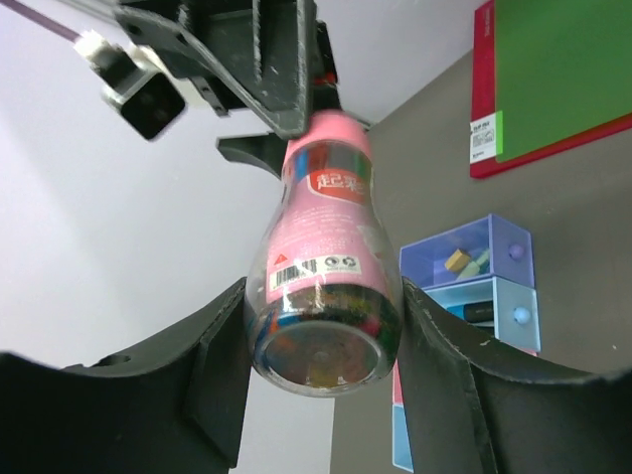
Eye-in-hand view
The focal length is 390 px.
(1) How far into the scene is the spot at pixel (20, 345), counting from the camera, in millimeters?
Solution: 560 millimeters.
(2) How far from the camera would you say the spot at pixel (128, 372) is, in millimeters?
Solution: 61 millimeters.
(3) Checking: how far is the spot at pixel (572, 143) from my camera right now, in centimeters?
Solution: 46.7 centimeters.
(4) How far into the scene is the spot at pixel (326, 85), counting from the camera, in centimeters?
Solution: 25.3 centimeters.
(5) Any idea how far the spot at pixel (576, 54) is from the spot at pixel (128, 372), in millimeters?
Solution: 608 millimeters.
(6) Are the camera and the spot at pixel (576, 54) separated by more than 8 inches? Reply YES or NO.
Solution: YES.
